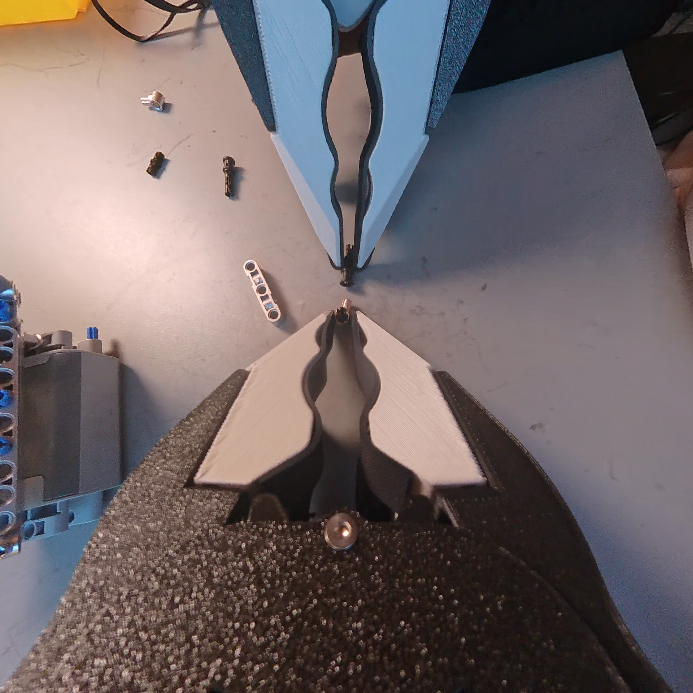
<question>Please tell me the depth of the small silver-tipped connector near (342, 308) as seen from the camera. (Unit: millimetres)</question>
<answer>153 millimetres or so.</answer>
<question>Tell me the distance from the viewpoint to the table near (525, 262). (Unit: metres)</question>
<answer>Somewhere near 0.154 metres.</answer>
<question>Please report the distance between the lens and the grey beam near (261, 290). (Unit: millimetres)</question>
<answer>The depth is 161 millimetres.</answer>
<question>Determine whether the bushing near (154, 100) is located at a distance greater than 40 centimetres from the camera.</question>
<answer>No.</answer>
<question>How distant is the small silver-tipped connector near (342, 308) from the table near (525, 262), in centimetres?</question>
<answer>~10.0 centimetres</answer>
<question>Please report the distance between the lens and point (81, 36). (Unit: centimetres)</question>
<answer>Roughly 23.0 centimetres.</answer>
